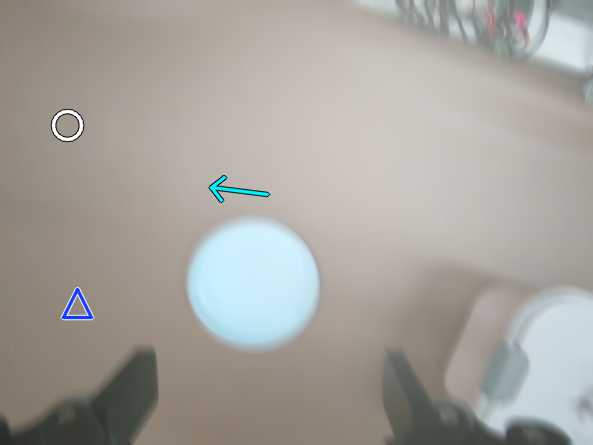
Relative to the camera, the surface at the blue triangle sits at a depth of 0.557 metres.
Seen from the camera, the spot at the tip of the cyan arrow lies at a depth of 0.552 metres.
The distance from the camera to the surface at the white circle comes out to 0.537 metres.
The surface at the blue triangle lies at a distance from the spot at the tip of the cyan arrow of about 0.263 metres.
